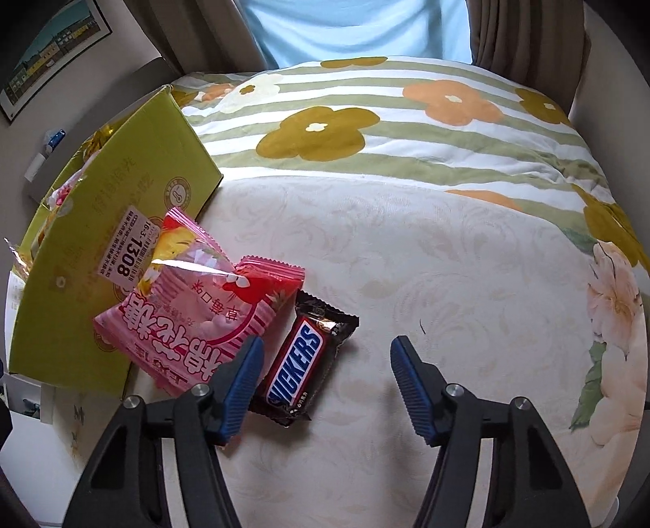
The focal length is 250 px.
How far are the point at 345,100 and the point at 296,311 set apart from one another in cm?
68.5

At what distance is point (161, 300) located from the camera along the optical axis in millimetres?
109

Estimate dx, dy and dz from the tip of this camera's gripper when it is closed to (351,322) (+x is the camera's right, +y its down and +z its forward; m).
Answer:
(0.013, -0.012, 0.005)

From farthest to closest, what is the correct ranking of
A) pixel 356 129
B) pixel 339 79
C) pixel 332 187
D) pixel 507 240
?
pixel 339 79, pixel 356 129, pixel 332 187, pixel 507 240

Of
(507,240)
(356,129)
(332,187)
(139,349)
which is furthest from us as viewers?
(356,129)

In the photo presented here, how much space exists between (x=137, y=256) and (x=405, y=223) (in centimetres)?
20.4

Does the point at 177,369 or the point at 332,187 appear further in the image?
the point at 332,187

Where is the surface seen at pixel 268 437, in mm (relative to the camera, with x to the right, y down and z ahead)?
(-35, 97, 127)

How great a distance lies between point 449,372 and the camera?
0.122 meters

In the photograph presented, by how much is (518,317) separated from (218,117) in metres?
0.997

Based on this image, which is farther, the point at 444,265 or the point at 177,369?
the point at 444,265

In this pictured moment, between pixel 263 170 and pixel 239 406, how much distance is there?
52.0 cm

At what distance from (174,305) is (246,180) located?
0.534 feet

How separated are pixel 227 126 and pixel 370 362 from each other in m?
0.833

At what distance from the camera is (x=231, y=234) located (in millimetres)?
200

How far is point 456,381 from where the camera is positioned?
119 millimetres

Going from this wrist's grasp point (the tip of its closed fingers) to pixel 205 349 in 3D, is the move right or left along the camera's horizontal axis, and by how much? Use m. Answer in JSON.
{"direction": "left", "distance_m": 0.063}

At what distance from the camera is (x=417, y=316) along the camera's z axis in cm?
14.0

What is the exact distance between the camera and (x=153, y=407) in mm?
64

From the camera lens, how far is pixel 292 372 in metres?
0.125

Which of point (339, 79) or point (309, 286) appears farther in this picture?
point (339, 79)

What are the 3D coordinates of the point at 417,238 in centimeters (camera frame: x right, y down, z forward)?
(6.3, -2.7, 16.1)

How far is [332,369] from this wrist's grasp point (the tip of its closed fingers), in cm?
1.9

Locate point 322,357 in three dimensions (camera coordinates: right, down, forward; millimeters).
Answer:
(-1, 43, 128)

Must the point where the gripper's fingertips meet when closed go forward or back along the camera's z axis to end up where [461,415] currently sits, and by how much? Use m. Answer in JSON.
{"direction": "back", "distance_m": 0.071}

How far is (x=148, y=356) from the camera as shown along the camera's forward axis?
0.107m

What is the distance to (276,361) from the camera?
5.12 inches
